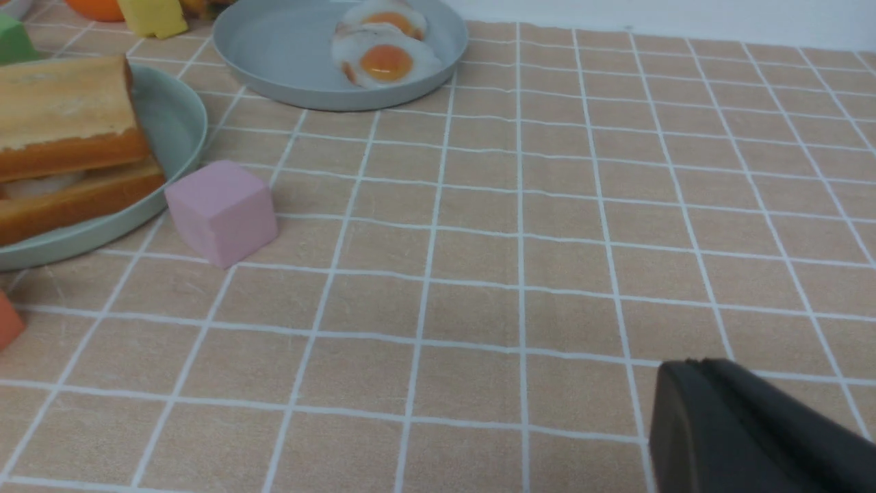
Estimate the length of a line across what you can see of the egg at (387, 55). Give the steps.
Real size: about 7.5 cm
Edge pixels: (332, 57), (434, 54)
Size in the image = sqrt((434 - 332)^2 + (57 - 54)^2) = 102 px
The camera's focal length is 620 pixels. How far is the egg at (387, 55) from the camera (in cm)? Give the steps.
Depth = focal length * real size / size in the image = 620 * 7.5 / 102 = 45.6 cm
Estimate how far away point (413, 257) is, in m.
0.323
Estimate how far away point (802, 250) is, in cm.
34.4
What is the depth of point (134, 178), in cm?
32.2
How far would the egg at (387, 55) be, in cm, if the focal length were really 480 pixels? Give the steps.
Depth = focal length * real size / size in the image = 480 * 7.5 / 102 = 35.3 cm
